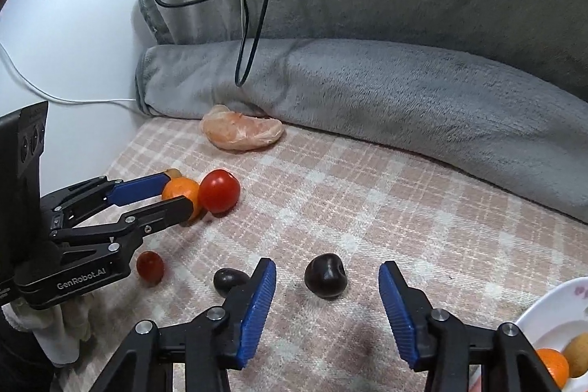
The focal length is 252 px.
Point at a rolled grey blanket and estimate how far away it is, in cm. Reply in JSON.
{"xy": [405, 99], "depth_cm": 15.6}
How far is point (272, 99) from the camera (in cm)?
21.4
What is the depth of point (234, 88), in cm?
22.3
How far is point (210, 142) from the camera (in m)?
0.238
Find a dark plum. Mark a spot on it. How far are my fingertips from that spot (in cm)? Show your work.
Where the fingertips would meet: pixel (326, 270), depth ≈ 12.9 cm
Dark plum: pixel (324, 277), depth ≈ 13.0 cm
Forward = object depth - fingertip depth = 13.0 - 12.9 = 0.1 cm
Right of the fingertips ≈ -0.1 cm
Down from the fingertips ≈ 0.4 cm
Distance = √(forward² + right² + down²) = √(0.1² + (-0.1)² + 0.4²) = 0.4 cm
